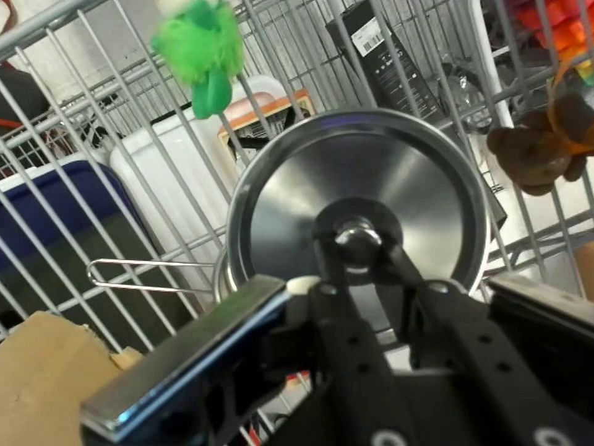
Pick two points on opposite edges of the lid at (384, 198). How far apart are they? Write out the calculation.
True size ~ 10.1 cm
Edge pixels: (234, 196), (482, 200)
Size in pixels = sqrt((482 - 234)**2 + (200 - 196)**2) = 248 px
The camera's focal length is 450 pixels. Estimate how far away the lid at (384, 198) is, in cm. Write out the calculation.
Distance = focal length * true size / size in pixels = 450 * 10.1 / 248 = 18.3 cm
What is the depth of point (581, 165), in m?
0.25
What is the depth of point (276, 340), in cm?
10.5
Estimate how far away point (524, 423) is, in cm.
7.9
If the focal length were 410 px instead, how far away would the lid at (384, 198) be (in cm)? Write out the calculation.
Distance = focal length * true size / size in pixels = 410 * 10.1 / 248 = 16.7 cm
